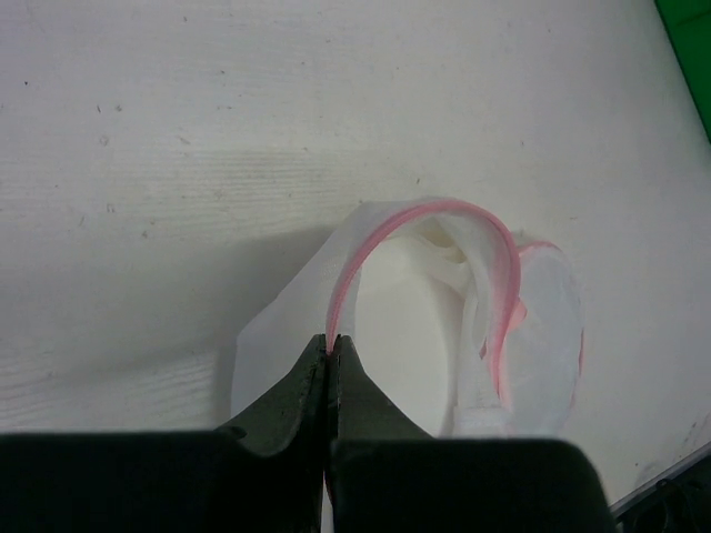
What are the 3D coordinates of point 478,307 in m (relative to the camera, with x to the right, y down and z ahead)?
(0.075, 0.024, 0.282)

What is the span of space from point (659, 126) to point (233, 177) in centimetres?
40.7

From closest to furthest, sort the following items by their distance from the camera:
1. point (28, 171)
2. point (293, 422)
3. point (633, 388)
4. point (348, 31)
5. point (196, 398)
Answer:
1. point (293, 422)
2. point (28, 171)
3. point (196, 398)
4. point (348, 31)
5. point (633, 388)

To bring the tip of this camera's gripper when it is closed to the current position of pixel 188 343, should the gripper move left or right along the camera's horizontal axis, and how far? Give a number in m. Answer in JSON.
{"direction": "left", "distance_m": 0.079}

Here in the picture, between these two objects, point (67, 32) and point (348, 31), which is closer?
point (67, 32)

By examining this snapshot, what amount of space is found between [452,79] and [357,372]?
0.797 feet

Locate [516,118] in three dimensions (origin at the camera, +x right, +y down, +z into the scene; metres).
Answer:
(0.113, -0.112, 0.316)

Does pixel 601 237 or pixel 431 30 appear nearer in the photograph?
pixel 431 30

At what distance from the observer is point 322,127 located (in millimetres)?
244

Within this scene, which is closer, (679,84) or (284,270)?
(284,270)

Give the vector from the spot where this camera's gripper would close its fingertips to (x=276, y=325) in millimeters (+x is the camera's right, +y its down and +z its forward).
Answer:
(-38, 6, 85)

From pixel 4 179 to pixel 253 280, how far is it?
0.370ft

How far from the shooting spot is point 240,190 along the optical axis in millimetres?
223

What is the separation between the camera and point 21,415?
0.18 m

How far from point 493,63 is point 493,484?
1.070ft

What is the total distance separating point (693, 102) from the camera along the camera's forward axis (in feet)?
1.43

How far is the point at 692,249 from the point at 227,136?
18.92 inches

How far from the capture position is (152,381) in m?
0.21

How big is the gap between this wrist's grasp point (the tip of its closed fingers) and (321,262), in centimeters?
10.1

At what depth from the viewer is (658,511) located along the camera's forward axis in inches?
16.91

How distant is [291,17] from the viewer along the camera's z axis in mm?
232

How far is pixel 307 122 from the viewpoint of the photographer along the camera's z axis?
23.9cm

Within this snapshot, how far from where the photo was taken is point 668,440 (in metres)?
0.45

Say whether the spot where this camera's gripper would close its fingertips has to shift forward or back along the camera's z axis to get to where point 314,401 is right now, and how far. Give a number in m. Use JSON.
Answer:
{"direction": "back", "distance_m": 0.058}

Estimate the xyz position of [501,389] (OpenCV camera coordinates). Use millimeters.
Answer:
(98, 84, 305)

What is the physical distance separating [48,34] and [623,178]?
1.381 feet

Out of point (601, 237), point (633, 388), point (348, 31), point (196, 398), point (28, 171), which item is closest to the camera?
point (28, 171)
